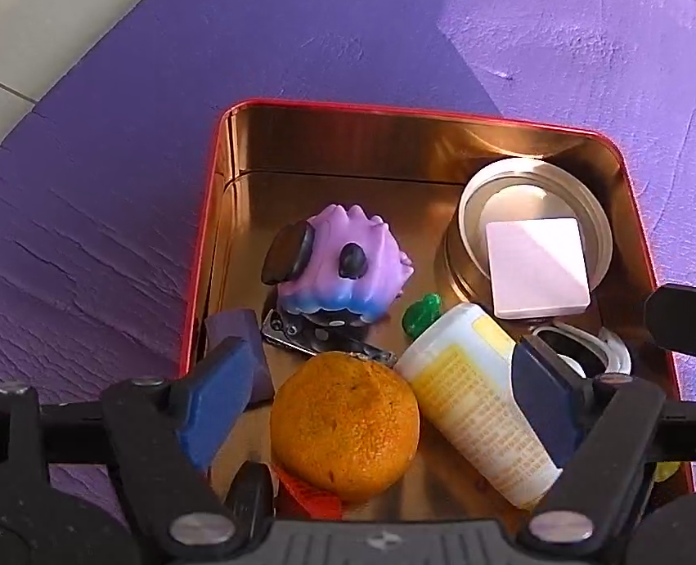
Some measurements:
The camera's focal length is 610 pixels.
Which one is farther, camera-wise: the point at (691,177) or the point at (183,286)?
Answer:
The point at (691,177).
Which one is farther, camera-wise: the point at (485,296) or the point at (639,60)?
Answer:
The point at (639,60).
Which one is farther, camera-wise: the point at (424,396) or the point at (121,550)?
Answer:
The point at (424,396).
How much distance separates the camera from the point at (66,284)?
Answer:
266 millimetres.
